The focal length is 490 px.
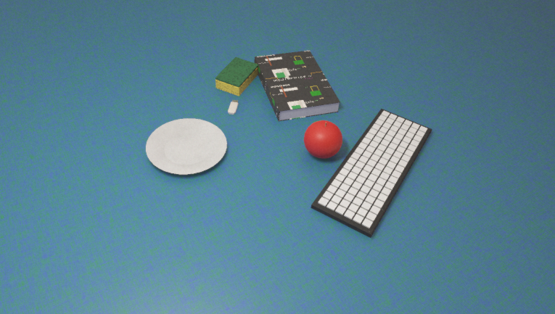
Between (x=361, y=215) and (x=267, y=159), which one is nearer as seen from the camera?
(x=361, y=215)

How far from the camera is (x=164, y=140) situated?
1072 mm

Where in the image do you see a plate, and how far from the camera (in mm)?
[186, 146], 1068 mm

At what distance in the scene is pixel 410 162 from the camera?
1.060m

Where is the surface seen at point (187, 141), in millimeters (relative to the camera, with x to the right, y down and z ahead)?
(-198, -34, 1078)

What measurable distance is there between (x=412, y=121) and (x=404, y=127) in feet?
0.116

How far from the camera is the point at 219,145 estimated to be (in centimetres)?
106.4

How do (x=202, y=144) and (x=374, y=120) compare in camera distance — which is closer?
(x=202, y=144)

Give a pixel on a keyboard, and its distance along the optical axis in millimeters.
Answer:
[372, 172], 1026 millimeters

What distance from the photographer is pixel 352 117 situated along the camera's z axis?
1173mm

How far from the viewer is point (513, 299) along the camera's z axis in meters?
0.857

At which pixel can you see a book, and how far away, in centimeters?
(296, 85), 119.6 centimeters

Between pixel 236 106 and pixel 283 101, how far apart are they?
0.112 m

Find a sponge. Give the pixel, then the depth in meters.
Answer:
(236, 76), 1.204 meters

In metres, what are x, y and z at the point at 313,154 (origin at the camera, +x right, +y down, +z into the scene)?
(0.077, -0.006, 1.041)

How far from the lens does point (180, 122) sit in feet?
3.625

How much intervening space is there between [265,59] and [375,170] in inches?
17.09

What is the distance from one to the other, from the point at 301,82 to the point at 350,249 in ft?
1.546

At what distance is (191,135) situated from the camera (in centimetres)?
109.3

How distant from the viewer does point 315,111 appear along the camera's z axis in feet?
3.812

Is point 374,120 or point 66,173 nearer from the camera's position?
point 66,173
